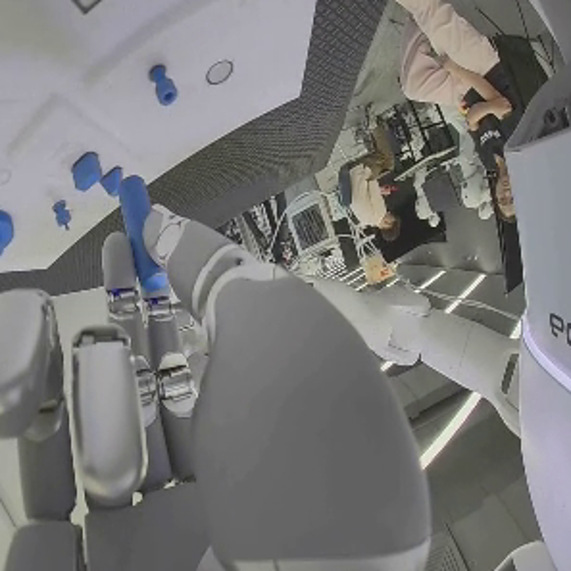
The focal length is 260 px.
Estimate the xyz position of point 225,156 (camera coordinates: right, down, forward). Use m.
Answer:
(-0.074, -0.140, 0.330)

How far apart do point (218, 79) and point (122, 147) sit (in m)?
0.091

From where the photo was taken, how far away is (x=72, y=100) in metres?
0.110

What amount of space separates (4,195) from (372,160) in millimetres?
2289

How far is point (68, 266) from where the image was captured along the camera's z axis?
0.325 metres

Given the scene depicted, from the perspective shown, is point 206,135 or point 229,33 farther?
point 206,135

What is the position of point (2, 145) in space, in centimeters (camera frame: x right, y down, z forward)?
(-16.8, -8.2, 9.0)

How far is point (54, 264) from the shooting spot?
283 mm

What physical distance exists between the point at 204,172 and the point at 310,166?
0.952 feet

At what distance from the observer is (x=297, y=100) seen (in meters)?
0.286

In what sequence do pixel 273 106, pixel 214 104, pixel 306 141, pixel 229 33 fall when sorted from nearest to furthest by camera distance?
1. pixel 229 33
2. pixel 214 104
3. pixel 273 106
4. pixel 306 141

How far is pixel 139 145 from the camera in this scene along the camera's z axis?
19.3 centimetres

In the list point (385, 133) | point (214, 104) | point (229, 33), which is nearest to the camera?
point (229, 33)

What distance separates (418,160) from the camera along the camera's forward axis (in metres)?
2.307

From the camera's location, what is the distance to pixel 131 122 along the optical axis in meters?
0.162

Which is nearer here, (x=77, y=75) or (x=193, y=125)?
(x=77, y=75)

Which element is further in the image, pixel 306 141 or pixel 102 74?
pixel 306 141

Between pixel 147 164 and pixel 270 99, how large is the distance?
137 mm

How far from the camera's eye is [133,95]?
14.1cm

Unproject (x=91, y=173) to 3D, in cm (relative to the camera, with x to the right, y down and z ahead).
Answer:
(-14.2, -7.5, 15.5)

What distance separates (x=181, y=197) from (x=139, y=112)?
0.700 ft

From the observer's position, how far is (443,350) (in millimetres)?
423

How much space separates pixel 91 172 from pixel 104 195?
8.7 cm
